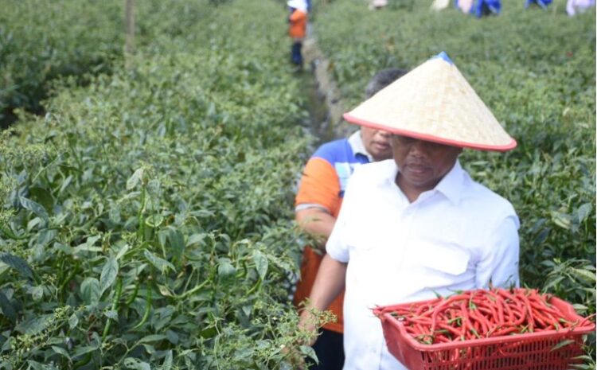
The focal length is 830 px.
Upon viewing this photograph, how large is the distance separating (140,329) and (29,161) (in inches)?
33.2

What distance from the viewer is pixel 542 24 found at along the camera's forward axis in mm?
10961

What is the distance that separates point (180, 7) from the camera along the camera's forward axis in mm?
14375

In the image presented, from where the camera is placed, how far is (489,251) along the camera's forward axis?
2471mm

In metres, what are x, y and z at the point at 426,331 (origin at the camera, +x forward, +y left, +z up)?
(2.10, -0.32, -0.37)

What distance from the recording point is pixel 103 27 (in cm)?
1044

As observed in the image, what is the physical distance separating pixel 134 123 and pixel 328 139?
4.81m

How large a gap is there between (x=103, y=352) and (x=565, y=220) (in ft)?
5.46

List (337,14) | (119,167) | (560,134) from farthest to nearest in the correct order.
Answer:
(337,14) → (560,134) → (119,167)

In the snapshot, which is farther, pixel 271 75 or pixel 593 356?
pixel 271 75

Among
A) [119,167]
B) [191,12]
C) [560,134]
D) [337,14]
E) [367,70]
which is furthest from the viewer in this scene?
[337,14]

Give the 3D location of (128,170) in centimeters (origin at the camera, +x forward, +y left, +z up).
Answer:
(328, 67, 6)

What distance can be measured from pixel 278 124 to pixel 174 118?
45.3 inches

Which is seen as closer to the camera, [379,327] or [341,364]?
[379,327]

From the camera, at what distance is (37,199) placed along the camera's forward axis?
2814 mm

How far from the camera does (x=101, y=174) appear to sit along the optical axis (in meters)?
3.22

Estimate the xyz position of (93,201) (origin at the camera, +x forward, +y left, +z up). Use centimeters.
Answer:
(292, 72, -6)

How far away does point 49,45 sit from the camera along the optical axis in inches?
328

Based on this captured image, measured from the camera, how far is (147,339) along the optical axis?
87.5 inches

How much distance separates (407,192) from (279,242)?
1.81ft

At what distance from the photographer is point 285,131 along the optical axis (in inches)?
202

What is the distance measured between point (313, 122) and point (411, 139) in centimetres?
787

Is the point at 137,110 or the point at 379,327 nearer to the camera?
the point at 379,327
